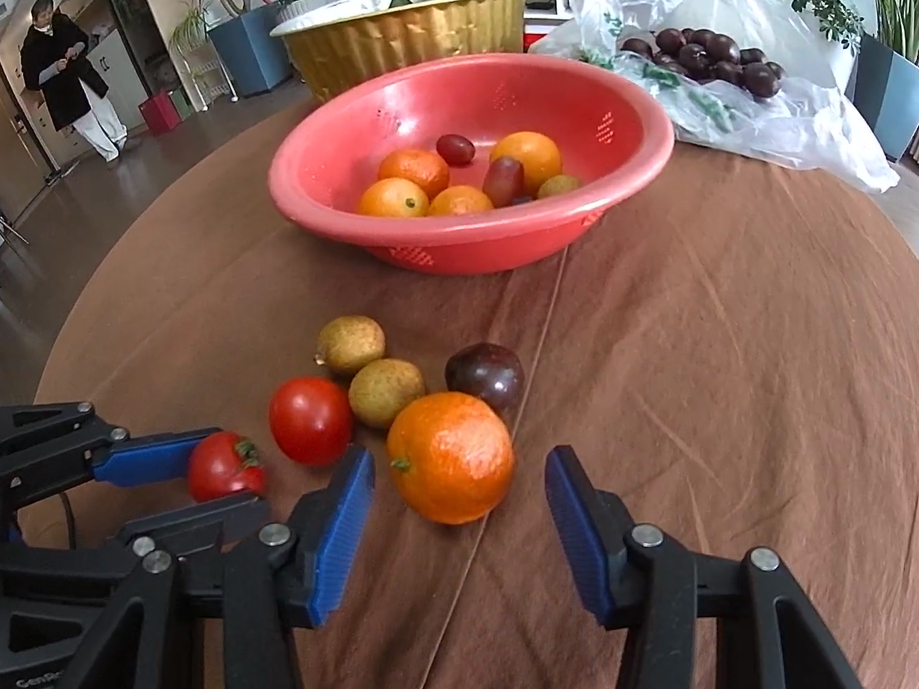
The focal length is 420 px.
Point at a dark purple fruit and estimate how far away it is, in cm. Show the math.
Position in the image: (483, 370)
Opposite edges: (451, 357), (522, 390)
Size in the image = √((522 − 451)² + (390 − 357)²) = 78 px
Physical size ≈ 2.6 cm
Depth = focal length × physical size ÷ size in the image = 420 × 2.6 ÷ 78 = 14.0 cm
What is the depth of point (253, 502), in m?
0.121
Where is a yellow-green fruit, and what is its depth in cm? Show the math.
Position in the image: (385, 385)
Opposite edges: (356, 415), (412, 363)
Size in the image = √((412 − 356)² + (415 − 363)²) = 76 px
Physical size ≈ 2.7 cm
Depth = focal length × physical size ÷ size in the image = 420 × 2.7 ÷ 76 = 14.9 cm
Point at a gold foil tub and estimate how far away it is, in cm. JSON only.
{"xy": [347, 43], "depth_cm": 23.8}
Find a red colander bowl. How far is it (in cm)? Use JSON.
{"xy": [613, 135], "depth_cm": 19.3}
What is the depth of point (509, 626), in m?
0.108
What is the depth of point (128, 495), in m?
0.149
